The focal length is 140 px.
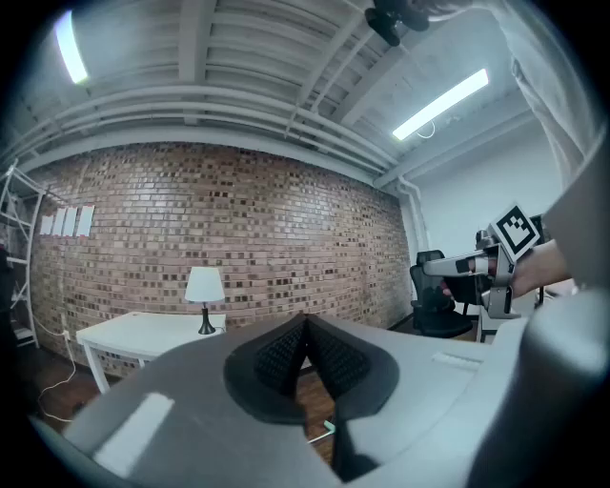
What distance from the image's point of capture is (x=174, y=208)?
95.9 centimetres

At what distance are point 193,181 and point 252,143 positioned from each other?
78.5 centimetres

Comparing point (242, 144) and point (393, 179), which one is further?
point (393, 179)

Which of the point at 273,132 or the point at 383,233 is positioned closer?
the point at 273,132

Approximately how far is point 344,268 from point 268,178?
1.310 m

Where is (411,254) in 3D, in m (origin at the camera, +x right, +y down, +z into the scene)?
(2.098, 0.218, 2.472)

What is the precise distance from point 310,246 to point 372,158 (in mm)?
1628

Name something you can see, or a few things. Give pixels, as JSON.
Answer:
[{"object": "broom", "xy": [330, 430]}]

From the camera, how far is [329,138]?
145.8 cm

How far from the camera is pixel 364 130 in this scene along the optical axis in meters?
1.708

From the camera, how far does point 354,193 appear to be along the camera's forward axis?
1.993 meters

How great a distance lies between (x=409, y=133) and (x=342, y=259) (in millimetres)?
1668

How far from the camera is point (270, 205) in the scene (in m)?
1.367

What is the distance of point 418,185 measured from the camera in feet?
7.172

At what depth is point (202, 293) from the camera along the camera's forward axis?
604 mm

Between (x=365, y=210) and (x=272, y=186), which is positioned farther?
(x=365, y=210)

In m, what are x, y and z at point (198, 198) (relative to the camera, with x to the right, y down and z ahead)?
(-0.931, -0.397, 1.066)

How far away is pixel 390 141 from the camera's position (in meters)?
1.902
